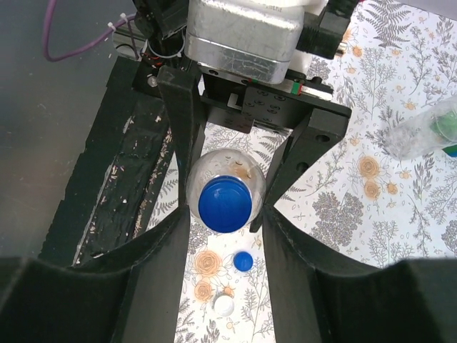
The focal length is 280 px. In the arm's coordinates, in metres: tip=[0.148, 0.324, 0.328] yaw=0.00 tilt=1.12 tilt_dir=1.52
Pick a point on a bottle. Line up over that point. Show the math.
Bottle: pixel (226, 186)
Going straight down, the gripper lands at: (225, 211)
Error right in the picture ≈ 0.000 m
Error up in the picture ≈ 0.013 m
Picture right, in the arm's axes = (cos(yaw), sin(yaw)) = (cos(0.00), sin(0.00)) = (1.000, 0.000)
Picture up, in the arm's axes = (-sin(yaw), cos(yaw)) = (0.000, 1.000)
Move = error right × picture right + error up × picture up = 0.000 × (1.000, 0.000) + 0.013 × (0.000, 1.000) = (0.000, 0.013) m
Goal = tip + move = (0.148, 0.324) + (0.000, 0.013) = (0.148, 0.337) m
Distance to move = √(0.000² + 0.013²) = 0.013 m
Lined up to begin with (within 0.02 m)? 0.013 < 0.02, so yes
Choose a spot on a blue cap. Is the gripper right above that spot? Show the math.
Blue cap: pixel (224, 203)
Going straight down, the gripper lands at: (225, 211)
Error right in the picture ≈ -0.001 m
Error up in the picture ≈ 0.004 m
Picture right, in the arm's axes = (cos(yaw), sin(yaw)) = (cos(0.00), sin(0.00)) = (1.000, 0.000)
Picture up, in the arm's axes = (-sin(yaw), cos(yaw)) = (0.000, 1.000)
Move = error right × picture right + error up × picture up = -0.001 × (1.000, 0.000) + 0.004 × (0.000, 1.000) = (-0.001, 0.004) m
Goal = tip + move = (0.148, 0.324) + (-0.001, 0.004) = (0.147, 0.328) m
Distance to move = √((-0.001)² + 0.004²) = 0.004 m
Lined up (within 0.02 m)? 0.004 < 0.02, so yes
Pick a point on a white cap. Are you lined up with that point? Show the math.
White cap: pixel (224, 305)
Going straight down, the gripper lands at: (225, 211)
Error right in the picture ≈ 0.028 m
Error up in the picture ≈ -0.108 m
Picture right, in the arm's axes = (cos(yaw), sin(yaw)) = (cos(0.00), sin(0.00)) = (1.000, 0.000)
Picture up, in the arm's axes = (-sin(yaw), cos(yaw)) = (0.000, 1.000)
Move = error right × picture right + error up × picture up = 0.028 × (1.000, 0.000) + (-0.108) × (0.000, 1.000) = (0.028, -0.108) m
Goal = tip + move = (0.148, 0.324) + (0.028, -0.108) = (0.176, 0.216) m
Distance to move = √(0.028² + (-0.108)²) = 0.112 m
Lined up (within 0.02 m)? 0.112 ≥ 0.02, so no
